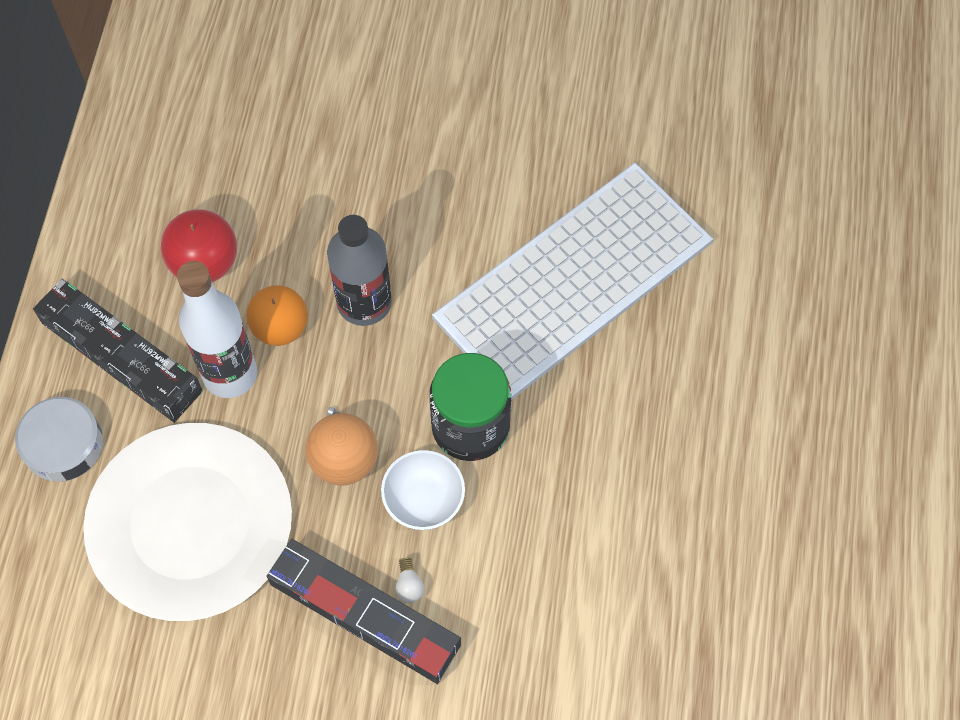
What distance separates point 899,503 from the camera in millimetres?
1568

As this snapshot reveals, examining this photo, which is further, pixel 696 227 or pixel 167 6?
pixel 167 6

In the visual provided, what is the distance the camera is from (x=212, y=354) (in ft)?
4.952

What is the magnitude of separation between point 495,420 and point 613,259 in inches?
10.54

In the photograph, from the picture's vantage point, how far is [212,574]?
60.26 inches

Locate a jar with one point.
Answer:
[470, 406]

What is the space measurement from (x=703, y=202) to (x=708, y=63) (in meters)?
0.191

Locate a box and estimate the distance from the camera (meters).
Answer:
(364,611), 1.483 meters

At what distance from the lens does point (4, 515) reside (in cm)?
156.0

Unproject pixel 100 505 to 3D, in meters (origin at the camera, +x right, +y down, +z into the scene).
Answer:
(-0.392, 0.150, 1.552)

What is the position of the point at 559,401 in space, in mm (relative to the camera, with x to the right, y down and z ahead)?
(85, 45, 1614)

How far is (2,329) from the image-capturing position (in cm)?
214.0

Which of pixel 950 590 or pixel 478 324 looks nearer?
pixel 950 590

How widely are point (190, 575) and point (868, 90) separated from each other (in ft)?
3.143

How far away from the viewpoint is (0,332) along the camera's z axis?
2134mm

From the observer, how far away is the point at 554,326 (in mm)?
1631

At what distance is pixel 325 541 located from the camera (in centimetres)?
155.0

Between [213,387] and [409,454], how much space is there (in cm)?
22.3
